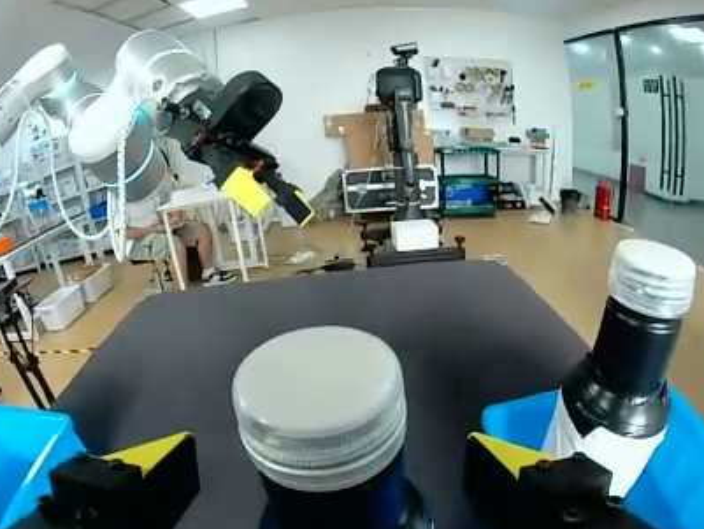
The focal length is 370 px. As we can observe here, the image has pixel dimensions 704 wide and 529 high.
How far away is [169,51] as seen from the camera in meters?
0.374

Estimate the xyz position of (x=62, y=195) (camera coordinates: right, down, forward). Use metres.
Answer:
(-3.785, -1.048, 3.756)

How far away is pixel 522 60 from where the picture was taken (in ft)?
12.265

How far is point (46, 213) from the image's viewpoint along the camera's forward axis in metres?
2.443

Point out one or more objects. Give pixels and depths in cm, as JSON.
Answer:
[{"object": "bottle", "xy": [327, 500], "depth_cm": 7.1}]

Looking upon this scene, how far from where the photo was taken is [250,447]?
73 millimetres

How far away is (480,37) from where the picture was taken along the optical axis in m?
3.656

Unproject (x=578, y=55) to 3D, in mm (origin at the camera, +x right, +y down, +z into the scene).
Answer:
(2787, -2718, 3462)

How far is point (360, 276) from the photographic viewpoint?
0.628 meters

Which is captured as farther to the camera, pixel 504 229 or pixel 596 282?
pixel 504 229

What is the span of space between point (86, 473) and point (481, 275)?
1.997 ft

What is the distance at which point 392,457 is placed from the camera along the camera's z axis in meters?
0.076

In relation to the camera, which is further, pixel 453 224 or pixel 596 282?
pixel 453 224

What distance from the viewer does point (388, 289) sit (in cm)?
57.6

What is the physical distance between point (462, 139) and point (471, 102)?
483mm

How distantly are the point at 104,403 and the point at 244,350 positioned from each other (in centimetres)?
19.5

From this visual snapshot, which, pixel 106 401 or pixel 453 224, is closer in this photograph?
pixel 106 401

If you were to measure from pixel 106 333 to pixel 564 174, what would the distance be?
5.225 m
